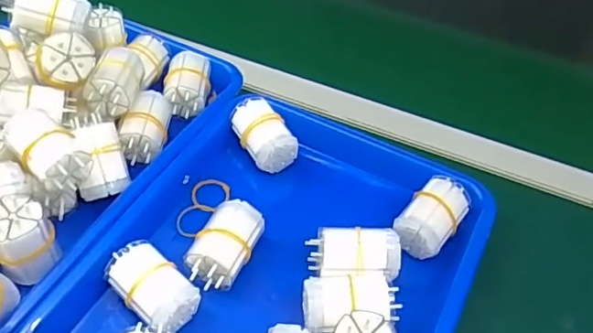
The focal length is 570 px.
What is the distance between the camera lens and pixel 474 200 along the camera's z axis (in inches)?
17.84

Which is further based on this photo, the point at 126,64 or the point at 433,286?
the point at 126,64

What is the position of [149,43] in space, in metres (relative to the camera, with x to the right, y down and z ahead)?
(-0.141, -0.118, 0.543)

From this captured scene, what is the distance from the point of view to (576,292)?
445 mm

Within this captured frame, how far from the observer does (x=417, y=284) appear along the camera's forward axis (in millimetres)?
418

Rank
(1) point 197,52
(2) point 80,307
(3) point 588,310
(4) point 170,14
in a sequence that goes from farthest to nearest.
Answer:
(4) point 170,14
(1) point 197,52
(3) point 588,310
(2) point 80,307

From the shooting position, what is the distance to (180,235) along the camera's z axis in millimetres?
450

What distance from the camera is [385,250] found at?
1.331ft

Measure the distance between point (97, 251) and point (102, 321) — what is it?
0.161ft

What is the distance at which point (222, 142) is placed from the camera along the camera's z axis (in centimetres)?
49.5

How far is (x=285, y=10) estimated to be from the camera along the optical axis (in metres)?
1.780

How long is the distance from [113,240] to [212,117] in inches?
5.49

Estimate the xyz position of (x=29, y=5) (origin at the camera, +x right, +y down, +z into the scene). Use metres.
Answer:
(-0.226, -0.136, 0.479)

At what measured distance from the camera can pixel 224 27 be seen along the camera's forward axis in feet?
6.261

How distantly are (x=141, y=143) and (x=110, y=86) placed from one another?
0.052 m

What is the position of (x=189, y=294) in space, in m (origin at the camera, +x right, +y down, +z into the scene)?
(-0.071, 0.085, 0.378)

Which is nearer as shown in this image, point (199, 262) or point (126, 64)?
point (199, 262)

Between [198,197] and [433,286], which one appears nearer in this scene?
[433,286]

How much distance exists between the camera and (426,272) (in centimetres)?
42.4

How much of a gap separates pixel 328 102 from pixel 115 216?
251mm

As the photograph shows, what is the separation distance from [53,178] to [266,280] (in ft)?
0.600

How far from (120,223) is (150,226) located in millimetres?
24

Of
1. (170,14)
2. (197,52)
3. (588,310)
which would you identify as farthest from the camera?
(170,14)
